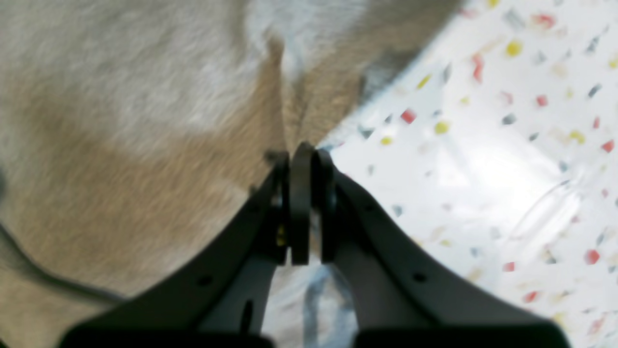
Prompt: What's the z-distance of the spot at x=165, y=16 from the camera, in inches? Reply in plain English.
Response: The estimated depth of the spot at x=165, y=16 from the camera is 7.5 in.

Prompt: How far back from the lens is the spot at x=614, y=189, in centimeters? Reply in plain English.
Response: The z-distance from the camera to the spot at x=614, y=189 is 18.8 cm.

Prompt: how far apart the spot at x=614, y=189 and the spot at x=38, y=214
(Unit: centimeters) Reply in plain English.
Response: A straight line from the spot at x=614, y=189 to the spot at x=38, y=214 would be 43.5 cm long.

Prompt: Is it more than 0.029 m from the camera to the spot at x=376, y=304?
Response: Yes.

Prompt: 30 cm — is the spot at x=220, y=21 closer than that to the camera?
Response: Yes.

